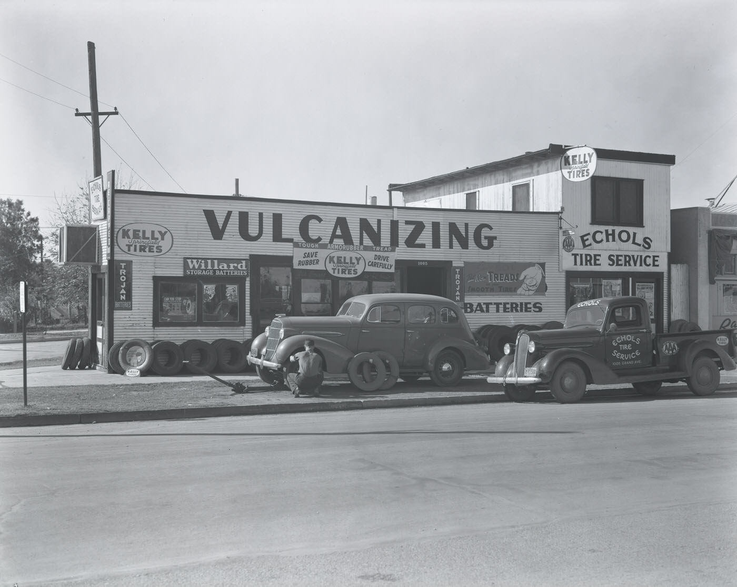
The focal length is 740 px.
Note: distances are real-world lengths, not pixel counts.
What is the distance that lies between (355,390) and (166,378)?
5.21 m

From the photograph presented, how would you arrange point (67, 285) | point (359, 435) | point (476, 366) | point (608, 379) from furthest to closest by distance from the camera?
point (67, 285) → point (476, 366) → point (608, 379) → point (359, 435)

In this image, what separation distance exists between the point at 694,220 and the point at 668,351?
12.7m

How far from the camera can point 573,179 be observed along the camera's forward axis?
23.7 meters

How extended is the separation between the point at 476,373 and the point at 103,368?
9991 millimetres

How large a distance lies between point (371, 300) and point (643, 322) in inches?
224

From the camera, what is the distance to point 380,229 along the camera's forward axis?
2230 centimetres

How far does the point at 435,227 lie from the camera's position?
75.2 feet

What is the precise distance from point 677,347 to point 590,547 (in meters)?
10.9

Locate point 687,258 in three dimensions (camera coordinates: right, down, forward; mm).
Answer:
(11333, -1252, 26312)

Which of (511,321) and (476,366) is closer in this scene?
(476,366)

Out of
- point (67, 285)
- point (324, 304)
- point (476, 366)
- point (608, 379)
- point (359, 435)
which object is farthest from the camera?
point (67, 285)

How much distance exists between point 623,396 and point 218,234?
445 inches

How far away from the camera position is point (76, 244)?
779 inches

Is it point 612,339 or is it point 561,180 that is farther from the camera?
point 561,180

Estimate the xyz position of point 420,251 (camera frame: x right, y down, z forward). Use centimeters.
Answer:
(161, -128, 2275)

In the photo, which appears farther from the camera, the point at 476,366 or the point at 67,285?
the point at 67,285

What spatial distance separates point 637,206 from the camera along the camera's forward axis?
25328mm

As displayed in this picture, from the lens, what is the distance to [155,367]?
18.7 metres

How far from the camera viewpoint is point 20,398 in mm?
13453

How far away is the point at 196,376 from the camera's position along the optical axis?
18625 millimetres

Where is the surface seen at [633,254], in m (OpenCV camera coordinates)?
(8.97, -1.34, 25.08)

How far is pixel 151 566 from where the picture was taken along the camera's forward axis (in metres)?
5.00
